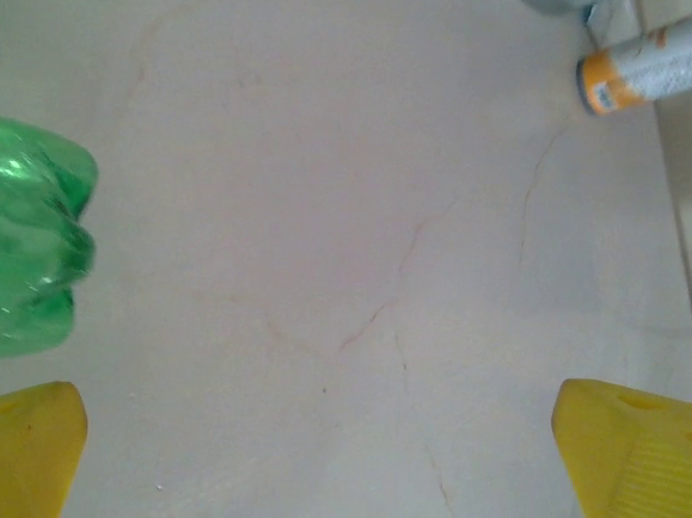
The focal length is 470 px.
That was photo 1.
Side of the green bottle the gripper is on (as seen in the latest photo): right
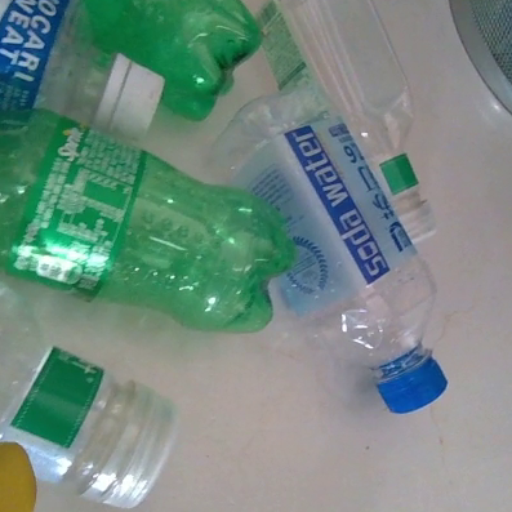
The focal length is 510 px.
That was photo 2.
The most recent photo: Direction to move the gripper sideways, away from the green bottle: right.
